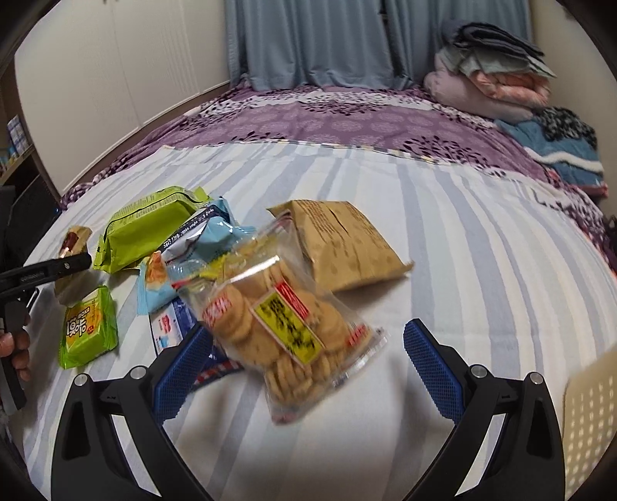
farther from camera (the spot at [459, 322] vs the spot at [195, 128]):
the spot at [195, 128]
the spot at [286, 87] observed depth:
110.5 cm
the spot at [330, 214] depth from viewpoint:
16.8 cm
the spot at [369, 319] camera range:
15.2 cm
viewer distance to the spot at [270, 121]:
72.1 cm
